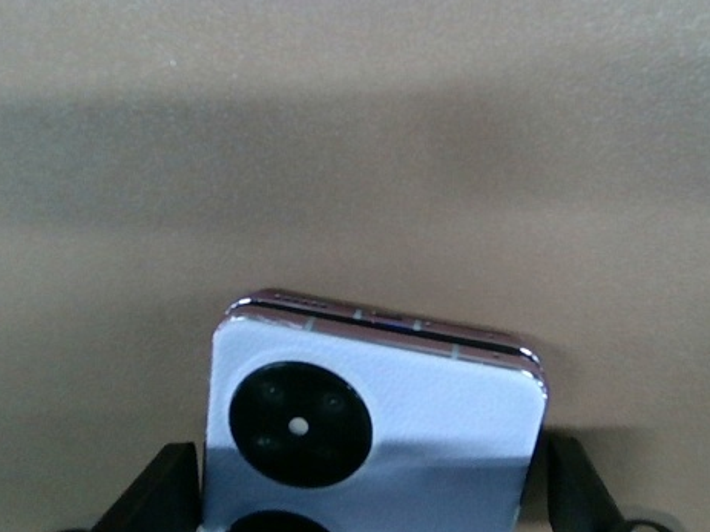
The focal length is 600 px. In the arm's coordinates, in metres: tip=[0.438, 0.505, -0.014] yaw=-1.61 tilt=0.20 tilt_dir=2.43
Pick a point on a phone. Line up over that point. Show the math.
Phone: pixel (370, 439)
Going straight down, the gripper lands at: (374, 451)
Offset right in the picture ≈ 0.005 m
Offset up in the picture ≈ 0.024 m
Picture right, in the arm's axes = (cos(yaw), sin(yaw)) = (cos(-1.61), sin(-1.61)) = (-0.039, -0.999)
Picture up, in the arm's axes = (-sin(yaw), cos(yaw)) = (0.999, -0.039)
Move = offset right × picture right + offset up × picture up = 0.005 × (-0.039, -0.999) + 0.024 × (0.999, -0.039) = (0.024, -0.006) m
Goal = tip + move = (0.438, 0.505) + (0.024, -0.006) = (0.462, 0.499) m
Distance to move = √(0.024² + (-0.006)²) = 0.025 m
Already lined up (within 0.02 m)? 0.025 ≥ 0.02, so no
